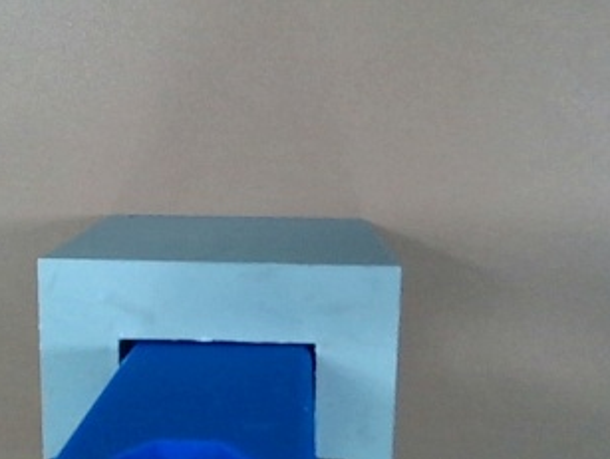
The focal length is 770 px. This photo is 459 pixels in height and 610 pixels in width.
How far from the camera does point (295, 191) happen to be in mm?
265

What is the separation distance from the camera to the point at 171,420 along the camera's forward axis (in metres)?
0.144

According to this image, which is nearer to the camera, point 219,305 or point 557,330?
point 219,305

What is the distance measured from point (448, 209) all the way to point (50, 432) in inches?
5.84

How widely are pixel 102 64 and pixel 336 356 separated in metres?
0.133

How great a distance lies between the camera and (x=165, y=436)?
13.6 centimetres

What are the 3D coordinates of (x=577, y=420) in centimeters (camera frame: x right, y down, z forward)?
(9.7, 6.8, 28.0)

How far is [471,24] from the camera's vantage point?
258mm

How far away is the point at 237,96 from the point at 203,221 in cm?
4.4

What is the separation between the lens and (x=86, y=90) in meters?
0.257

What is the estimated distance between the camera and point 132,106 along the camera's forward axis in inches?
10.16

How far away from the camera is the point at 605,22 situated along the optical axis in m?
0.260

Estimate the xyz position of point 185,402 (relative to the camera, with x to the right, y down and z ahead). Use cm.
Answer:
(-2.4, 3.5, 15.3)

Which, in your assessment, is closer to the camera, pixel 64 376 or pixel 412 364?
pixel 64 376

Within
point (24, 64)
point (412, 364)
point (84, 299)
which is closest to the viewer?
point (84, 299)

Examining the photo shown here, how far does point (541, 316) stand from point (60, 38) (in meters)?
0.192

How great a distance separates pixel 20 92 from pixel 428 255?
151mm

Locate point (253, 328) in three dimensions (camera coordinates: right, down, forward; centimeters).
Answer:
(-1.3, 2.5, 19.1)

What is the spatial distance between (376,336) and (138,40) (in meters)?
0.133

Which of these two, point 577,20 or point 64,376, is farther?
point 577,20

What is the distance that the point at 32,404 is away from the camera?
0.273m

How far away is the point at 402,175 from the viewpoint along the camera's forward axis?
265mm

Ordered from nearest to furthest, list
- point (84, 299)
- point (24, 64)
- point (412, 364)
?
1. point (84, 299)
2. point (24, 64)
3. point (412, 364)
